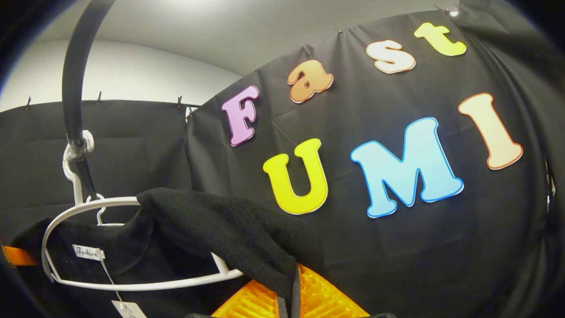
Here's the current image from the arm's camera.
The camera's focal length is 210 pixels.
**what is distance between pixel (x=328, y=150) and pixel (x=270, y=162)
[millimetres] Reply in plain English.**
The distance from pixel (x=328, y=150) to pixel (x=270, y=162) is 316 millimetres.

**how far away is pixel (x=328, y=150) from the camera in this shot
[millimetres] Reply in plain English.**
The camera is separated from pixel (x=328, y=150) by 886 millimetres.

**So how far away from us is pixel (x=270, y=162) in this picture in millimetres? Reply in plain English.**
Pixel (x=270, y=162) appears at a camera distance of 1047 millimetres.

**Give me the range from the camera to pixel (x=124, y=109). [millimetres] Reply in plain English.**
The depth at pixel (x=124, y=109) is 1034 millimetres.

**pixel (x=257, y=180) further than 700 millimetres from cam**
Yes

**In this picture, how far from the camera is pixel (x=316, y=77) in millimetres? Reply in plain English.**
In this image, the depth of pixel (x=316, y=77) is roughly 948 millimetres.

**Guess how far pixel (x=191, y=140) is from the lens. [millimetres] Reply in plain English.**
Pixel (x=191, y=140) lies at roughly 1368 millimetres from the camera.

